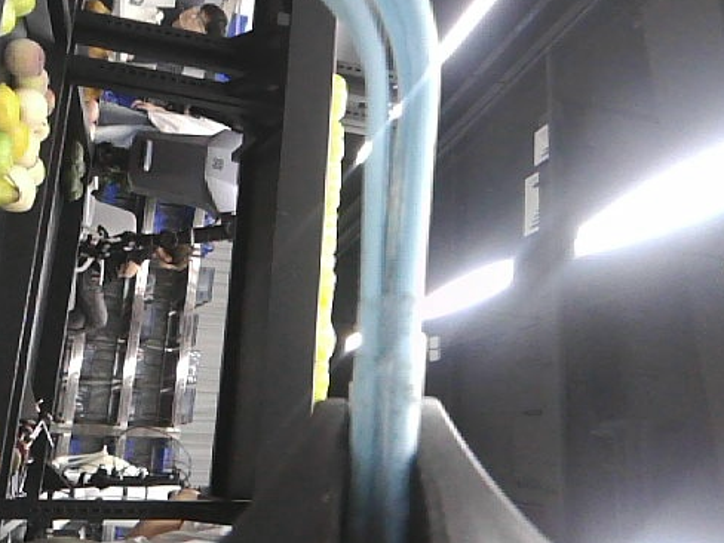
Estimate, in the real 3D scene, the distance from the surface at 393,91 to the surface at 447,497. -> 57 mm.
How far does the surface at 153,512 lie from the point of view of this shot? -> 1593 mm.
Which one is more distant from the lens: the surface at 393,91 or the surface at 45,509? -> The surface at 45,509.
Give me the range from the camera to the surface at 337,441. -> 102 mm.
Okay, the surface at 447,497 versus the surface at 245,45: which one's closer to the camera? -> The surface at 447,497.
